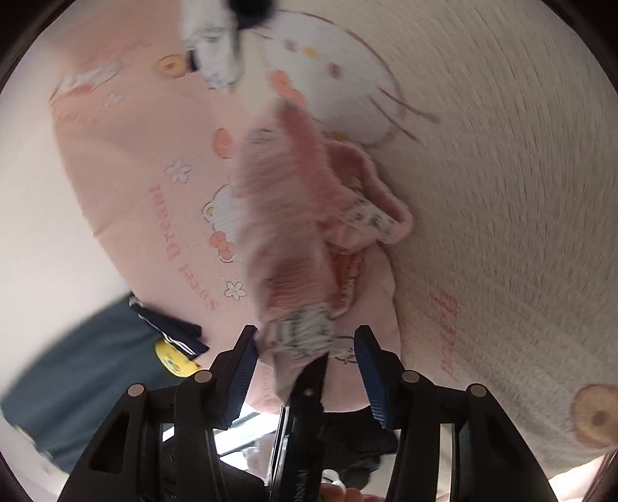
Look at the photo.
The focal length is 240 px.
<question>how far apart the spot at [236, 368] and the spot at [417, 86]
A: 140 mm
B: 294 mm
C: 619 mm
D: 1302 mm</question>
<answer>A</answer>
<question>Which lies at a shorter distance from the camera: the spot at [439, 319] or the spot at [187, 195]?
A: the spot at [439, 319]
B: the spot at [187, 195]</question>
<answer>A</answer>
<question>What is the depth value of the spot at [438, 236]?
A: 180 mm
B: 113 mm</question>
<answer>B</answer>
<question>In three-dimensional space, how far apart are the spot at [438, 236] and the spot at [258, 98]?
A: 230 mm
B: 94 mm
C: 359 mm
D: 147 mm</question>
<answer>A</answer>
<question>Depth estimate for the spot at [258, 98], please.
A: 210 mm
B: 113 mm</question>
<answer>A</answer>
